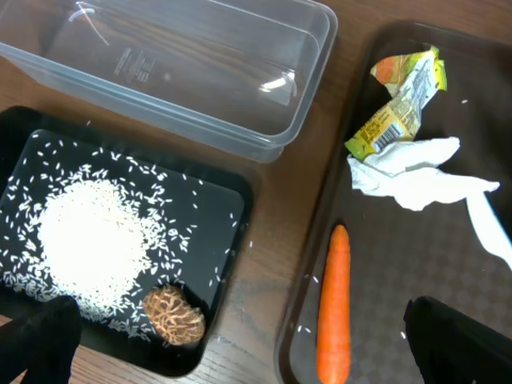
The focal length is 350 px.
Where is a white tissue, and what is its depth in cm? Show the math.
Pixel: (398, 174)
Endpoints: (414, 141), (430, 202)
Size in the image = √((430 - 414)² + (202 - 141)²) = 63 px
Actual size ≈ 6.1 cm
Distance = focal length × actual size / size in the image = 350 × 6.1 / 63 = 33.9 cm
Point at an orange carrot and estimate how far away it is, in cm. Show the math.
Pixel: (334, 353)
Endpoints: (320, 304), (349, 304)
Size in the image = 349 - 320 = 29 px
Actual size ≈ 2.6 cm
Distance = focal length × actual size / size in the image = 350 × 2.6 / 29 = 31.4 cm
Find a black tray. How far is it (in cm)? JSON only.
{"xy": [173, 362], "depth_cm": 32.1}
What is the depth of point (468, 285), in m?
0.334
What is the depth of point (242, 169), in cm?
36.5
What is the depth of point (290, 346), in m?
0.327
